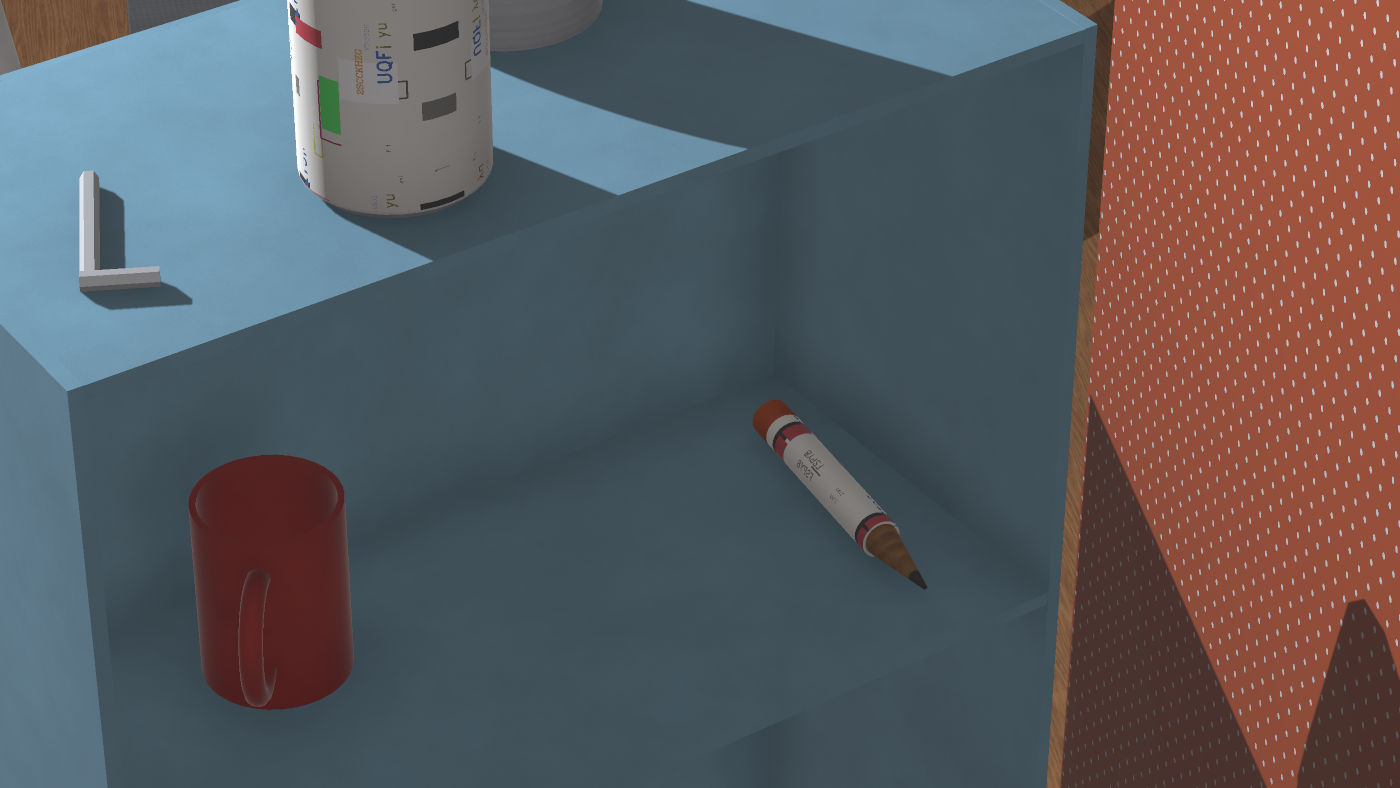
<question>Please, the length of the mug at (272,581)?
A) 21 cm
B) 11 cm
C) 15 cm</question>
<answer>B</answer>
<question>How wide is the mug at (272,581), for grasping purposes?
A) 11 cm
B) 6 cm
C) 4 cm
D) 19 cm</question>
<answer>B</answer>
<question>The hex key is how far from the camera?
A) 149 cm
B) 669 cm
C) 71 cm
D) 316 cm</question>
<answer>A</answer>
